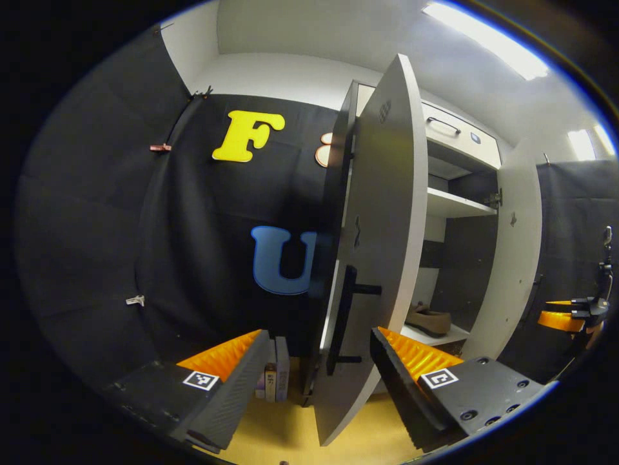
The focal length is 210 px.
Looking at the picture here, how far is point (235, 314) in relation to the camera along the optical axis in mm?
838

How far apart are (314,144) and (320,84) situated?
61.0cm

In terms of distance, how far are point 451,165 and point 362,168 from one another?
0.472 metres

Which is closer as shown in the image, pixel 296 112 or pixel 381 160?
pixel 381 160

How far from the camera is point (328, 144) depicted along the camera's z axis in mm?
941

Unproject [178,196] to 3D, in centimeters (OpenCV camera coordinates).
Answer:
(-58.1, -18.0, 77.2)

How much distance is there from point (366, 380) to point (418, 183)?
214mm

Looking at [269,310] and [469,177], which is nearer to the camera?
[469,177]

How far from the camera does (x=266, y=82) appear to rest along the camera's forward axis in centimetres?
92.9

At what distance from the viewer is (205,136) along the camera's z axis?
2.627 feet

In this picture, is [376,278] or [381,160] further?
[381,160]

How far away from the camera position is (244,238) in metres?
0.851

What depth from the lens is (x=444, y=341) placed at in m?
0.419

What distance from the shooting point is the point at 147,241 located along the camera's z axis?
2.347ft

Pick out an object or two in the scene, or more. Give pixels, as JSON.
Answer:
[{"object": "wooden floor", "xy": [293, 432]}]

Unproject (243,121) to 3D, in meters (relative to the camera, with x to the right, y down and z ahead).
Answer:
(-0.334, -0.624, 0.848)

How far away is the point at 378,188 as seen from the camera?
9.43 inches

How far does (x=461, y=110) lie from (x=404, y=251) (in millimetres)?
2652
